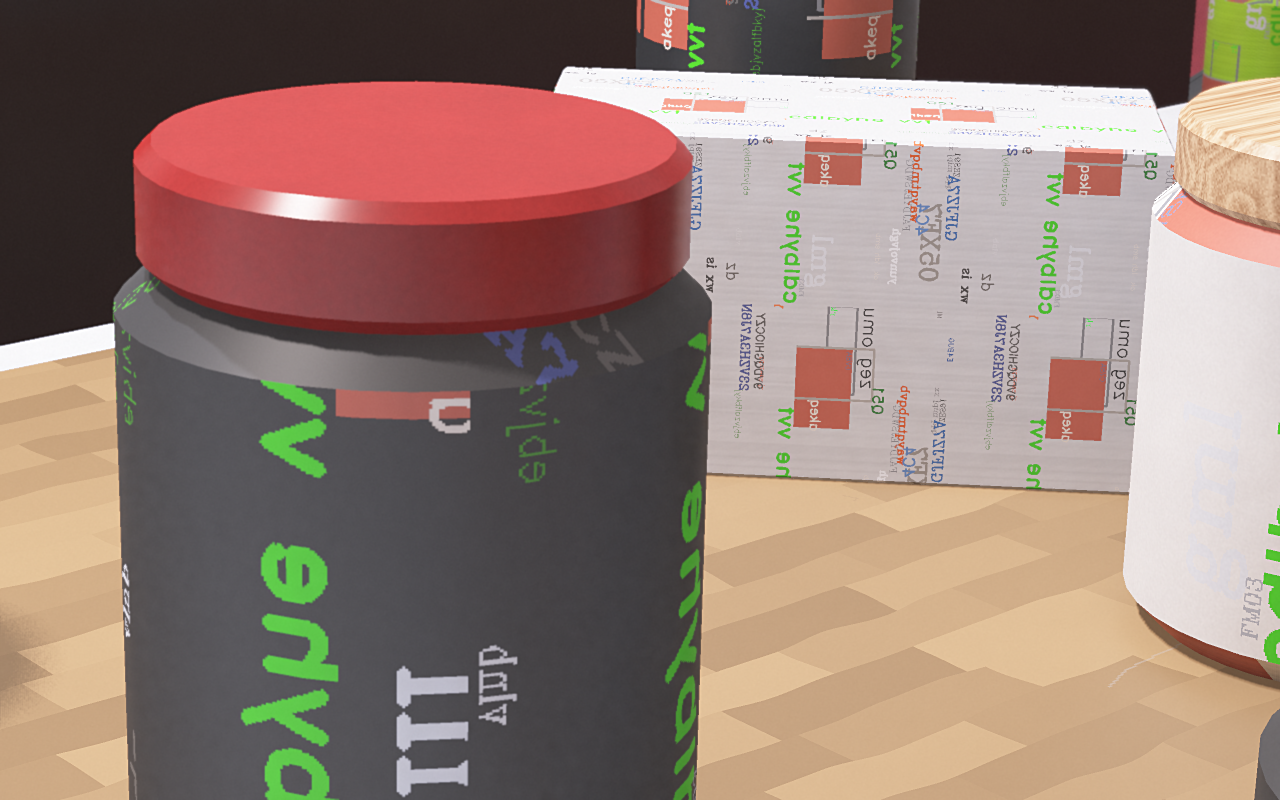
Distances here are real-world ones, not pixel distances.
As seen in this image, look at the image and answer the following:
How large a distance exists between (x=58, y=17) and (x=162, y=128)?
0.745 m

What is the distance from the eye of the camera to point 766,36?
74.2cm

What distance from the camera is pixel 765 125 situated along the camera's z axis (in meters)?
0.637

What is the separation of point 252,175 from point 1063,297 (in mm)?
333

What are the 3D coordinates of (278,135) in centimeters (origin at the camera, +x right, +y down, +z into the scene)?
(-4.2, -3.1, 34.8)

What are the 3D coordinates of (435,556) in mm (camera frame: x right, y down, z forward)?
(-23, 17, 328)

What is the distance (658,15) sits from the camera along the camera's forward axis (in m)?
0.758

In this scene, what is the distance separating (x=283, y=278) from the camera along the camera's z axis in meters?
0.323

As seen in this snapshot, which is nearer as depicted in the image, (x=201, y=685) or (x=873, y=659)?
(x=201, y=685)

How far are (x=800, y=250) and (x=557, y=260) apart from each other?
31.3cm

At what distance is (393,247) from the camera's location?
31.9 cm

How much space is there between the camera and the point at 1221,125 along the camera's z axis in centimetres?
54.1

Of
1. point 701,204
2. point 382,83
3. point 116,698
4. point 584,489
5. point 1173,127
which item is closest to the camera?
point 584,489

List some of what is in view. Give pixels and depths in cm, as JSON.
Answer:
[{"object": "jar", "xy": [412, 449], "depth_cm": 32.3}]

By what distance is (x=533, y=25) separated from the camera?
4.018 feet

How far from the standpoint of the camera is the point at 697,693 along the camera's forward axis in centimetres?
36.5

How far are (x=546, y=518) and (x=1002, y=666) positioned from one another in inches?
9.47
